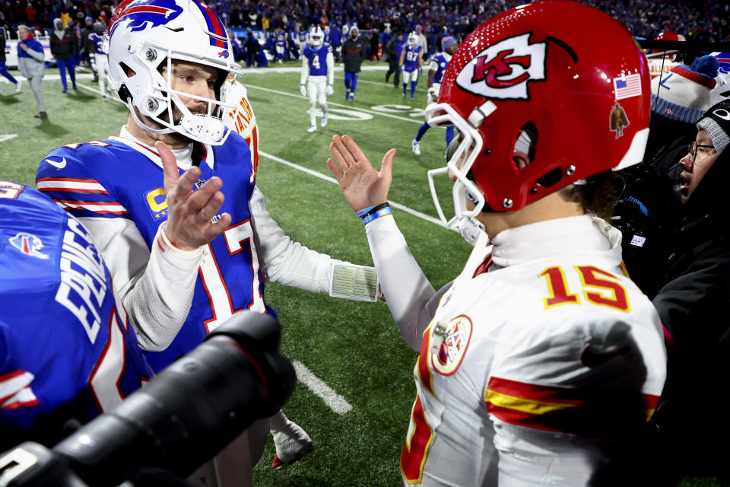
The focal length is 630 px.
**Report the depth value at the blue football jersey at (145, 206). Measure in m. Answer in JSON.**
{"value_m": 1.649}

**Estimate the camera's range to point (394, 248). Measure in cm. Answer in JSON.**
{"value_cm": 163.7}

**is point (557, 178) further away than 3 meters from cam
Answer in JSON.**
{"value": false}

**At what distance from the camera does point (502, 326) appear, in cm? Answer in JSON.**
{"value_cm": 122.6}

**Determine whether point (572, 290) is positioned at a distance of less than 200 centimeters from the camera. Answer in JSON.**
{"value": true}

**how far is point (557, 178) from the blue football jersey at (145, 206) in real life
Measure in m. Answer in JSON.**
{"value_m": 1.028}

